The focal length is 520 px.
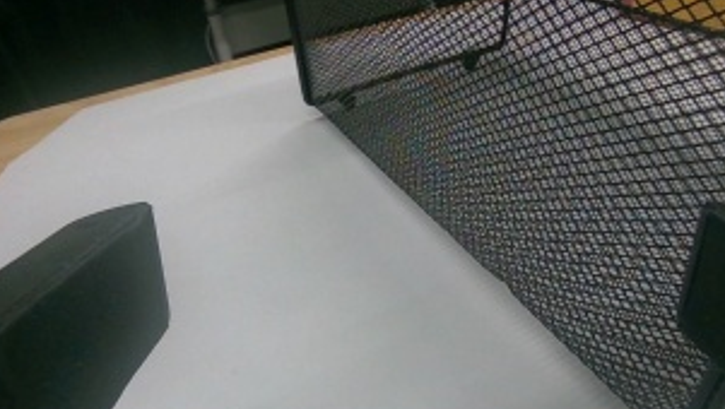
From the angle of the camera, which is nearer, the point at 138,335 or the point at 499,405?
the point at 138,335

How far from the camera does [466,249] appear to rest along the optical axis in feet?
0.816

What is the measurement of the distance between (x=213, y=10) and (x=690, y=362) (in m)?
1.680

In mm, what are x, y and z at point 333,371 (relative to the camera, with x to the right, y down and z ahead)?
(-11, 65, 200)

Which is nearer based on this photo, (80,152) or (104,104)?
(80,152)

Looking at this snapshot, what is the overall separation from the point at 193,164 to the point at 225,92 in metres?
0.117

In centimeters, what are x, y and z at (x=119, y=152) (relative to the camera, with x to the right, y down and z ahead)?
(-16.6, -3.5, 36.9)

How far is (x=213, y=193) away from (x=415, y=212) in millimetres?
122

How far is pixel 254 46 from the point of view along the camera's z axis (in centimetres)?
175.3

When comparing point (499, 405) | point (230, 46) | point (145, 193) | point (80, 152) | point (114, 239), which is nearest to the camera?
point (114, 239)

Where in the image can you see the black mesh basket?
(552, 186)

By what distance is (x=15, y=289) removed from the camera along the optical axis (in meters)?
0.065

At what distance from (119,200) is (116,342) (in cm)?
26.5

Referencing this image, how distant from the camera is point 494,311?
215 mm

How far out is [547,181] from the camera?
0.929ft

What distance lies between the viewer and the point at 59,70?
1.438 metres

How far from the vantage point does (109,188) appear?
12.99 inches

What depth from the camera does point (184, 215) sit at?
0.982 ft
